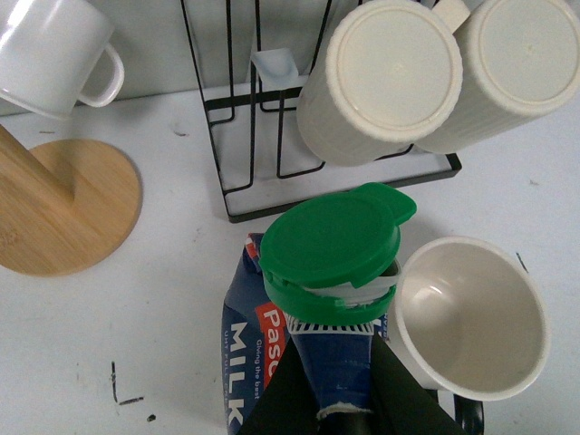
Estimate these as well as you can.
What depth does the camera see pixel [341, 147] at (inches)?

Around 8.8 in

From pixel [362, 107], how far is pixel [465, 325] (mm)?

Around 192 mm

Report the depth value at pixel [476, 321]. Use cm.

Around 26.5 cm

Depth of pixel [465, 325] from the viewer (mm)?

Around 276 mm

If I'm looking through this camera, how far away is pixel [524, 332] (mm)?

Around 219 mm

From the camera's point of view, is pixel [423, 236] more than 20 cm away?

Yes

